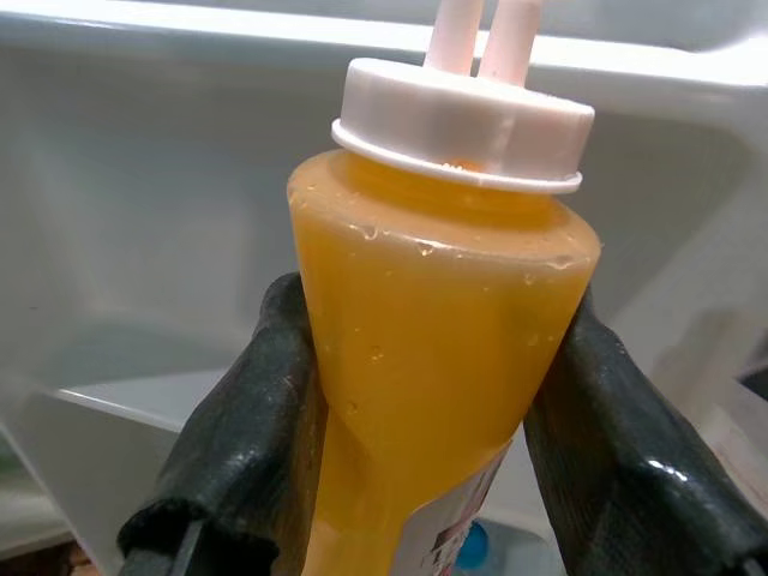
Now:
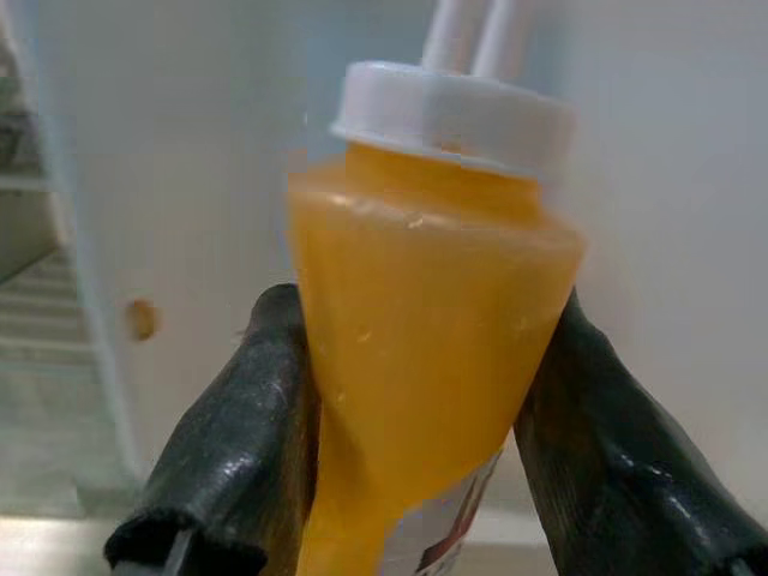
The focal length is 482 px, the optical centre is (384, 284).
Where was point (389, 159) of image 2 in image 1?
moved
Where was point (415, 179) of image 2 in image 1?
moved
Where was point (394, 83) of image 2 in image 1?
moved
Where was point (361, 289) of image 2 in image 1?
moved
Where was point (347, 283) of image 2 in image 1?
moved
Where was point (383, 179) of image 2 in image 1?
moved
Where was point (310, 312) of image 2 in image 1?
moved
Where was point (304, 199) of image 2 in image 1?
moved
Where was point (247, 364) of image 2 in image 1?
on the gripper
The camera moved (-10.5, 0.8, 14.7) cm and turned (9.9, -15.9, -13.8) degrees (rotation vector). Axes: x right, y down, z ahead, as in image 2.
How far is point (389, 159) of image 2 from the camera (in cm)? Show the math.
Match in image 1: it moved, so can't triangulate
Depth by eye: about 6.0 cm
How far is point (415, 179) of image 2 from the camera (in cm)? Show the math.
Match in image 1: it moved, so can't triangulate
Depth by eye: about 5.9 cm
